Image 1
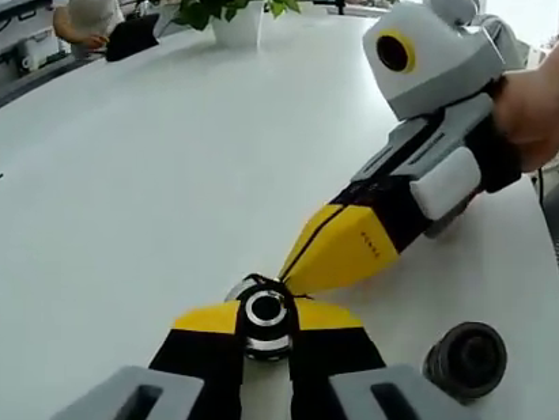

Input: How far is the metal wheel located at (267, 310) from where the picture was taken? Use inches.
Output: 5.2 inches.
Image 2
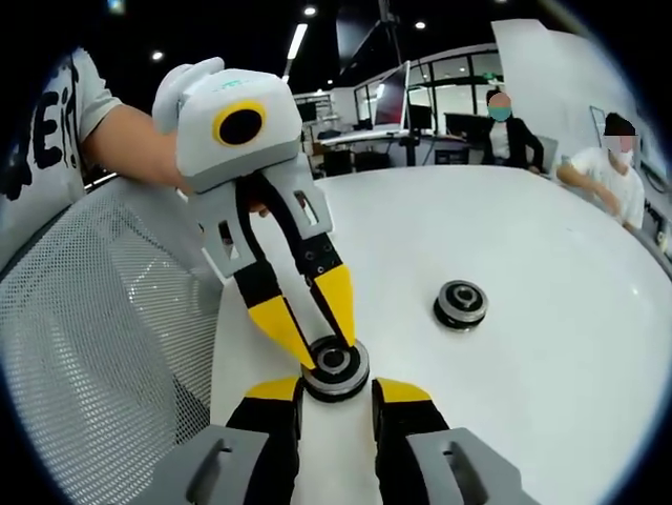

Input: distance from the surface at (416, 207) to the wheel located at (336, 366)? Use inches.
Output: 12.1 inches.
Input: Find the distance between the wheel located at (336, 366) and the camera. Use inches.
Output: 4.7 inches.
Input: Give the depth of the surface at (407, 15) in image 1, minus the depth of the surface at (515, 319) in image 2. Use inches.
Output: -1.1 inches.
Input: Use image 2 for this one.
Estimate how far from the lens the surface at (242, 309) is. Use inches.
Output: 7.7 inches.
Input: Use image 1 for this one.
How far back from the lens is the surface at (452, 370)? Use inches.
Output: 3.8 inches.
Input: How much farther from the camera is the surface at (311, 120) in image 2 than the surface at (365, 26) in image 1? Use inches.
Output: 73.1 inches.
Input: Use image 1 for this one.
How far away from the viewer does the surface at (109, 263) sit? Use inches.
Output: 6.7 inches.
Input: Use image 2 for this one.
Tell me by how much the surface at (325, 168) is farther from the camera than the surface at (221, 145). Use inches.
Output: 128.5 inches.
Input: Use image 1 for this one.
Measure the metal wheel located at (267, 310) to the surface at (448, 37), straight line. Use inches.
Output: 6.3 inches.
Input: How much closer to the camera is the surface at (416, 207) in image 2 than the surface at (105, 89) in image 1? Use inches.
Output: 4.9 inches.
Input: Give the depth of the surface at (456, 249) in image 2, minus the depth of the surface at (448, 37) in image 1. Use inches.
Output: 5.1 inches.
